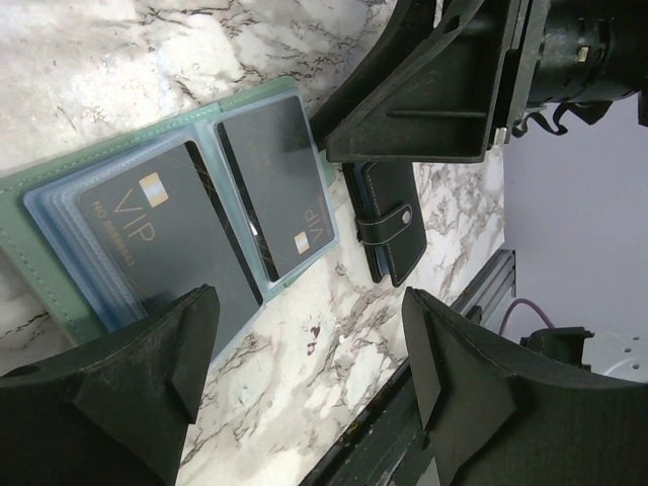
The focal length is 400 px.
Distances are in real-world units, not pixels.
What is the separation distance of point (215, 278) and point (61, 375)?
104mm

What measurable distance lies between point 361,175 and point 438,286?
0.221 metres

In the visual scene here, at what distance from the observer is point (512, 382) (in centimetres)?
6.4

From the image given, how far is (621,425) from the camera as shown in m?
0.045

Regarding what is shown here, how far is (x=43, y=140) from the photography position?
0.429 feet

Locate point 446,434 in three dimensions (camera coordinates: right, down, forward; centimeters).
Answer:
(3.0, 4.7, 9.9)

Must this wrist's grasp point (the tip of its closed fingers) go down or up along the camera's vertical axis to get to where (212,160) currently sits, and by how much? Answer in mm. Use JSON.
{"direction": "up", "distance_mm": 57}

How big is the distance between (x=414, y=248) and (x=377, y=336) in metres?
0.080

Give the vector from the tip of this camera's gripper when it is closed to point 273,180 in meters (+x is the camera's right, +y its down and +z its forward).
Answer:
(-0.020, -0.053, 0.053)

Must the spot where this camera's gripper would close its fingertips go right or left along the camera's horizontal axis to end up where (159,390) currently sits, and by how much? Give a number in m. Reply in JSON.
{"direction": "left", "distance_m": 0.035}

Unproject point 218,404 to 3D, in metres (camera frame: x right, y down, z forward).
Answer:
(-0.055, 0.079, 0.200)

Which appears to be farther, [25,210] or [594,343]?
[594,343]

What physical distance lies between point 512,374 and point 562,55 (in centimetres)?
20.5

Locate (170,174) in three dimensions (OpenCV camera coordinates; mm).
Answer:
(-60, -28, 152)

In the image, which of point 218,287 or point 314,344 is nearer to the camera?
point 218,287

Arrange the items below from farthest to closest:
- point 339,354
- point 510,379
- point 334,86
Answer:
point 339,354 > point 334,86 > point 510,379

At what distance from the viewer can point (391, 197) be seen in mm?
289

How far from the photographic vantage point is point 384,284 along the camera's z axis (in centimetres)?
33.5

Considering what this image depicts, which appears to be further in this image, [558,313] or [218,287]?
[558,313]

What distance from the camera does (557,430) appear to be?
53mm

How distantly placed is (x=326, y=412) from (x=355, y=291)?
89 mm

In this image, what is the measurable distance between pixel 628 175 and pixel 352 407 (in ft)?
1.803

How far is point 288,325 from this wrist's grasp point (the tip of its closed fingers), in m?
0.095

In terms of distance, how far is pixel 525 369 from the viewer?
73 mm

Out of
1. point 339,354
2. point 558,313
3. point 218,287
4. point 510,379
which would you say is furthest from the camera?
point 558,313

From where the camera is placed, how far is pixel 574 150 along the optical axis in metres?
0.600

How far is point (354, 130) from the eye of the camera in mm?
196
